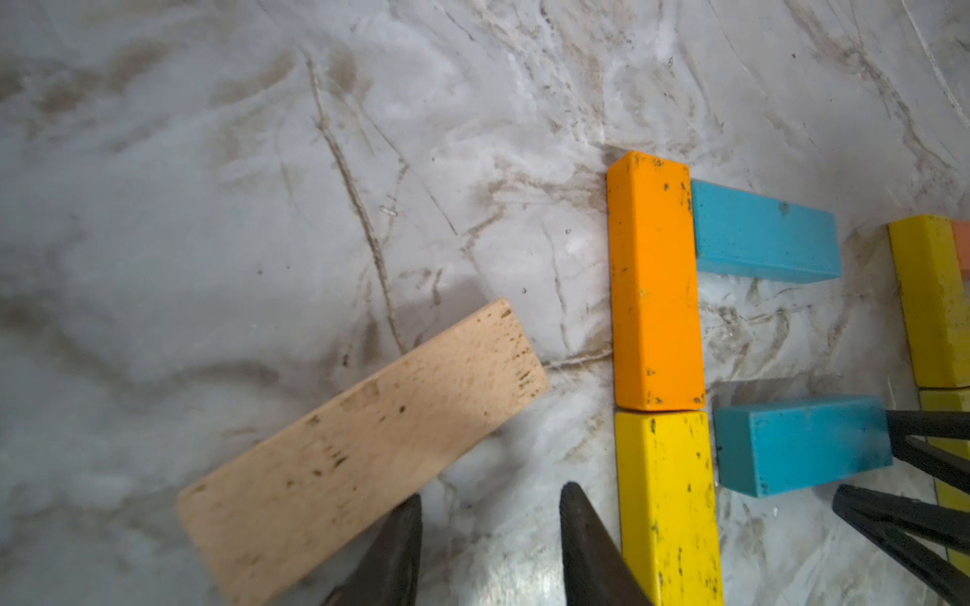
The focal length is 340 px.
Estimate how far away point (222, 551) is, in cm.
7.2
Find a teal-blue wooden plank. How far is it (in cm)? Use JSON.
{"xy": [810, 443], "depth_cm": 13.5}
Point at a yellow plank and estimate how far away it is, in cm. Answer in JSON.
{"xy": [668, 514], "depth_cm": 11.0}
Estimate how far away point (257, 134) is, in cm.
9.7
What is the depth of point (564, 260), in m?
0.125
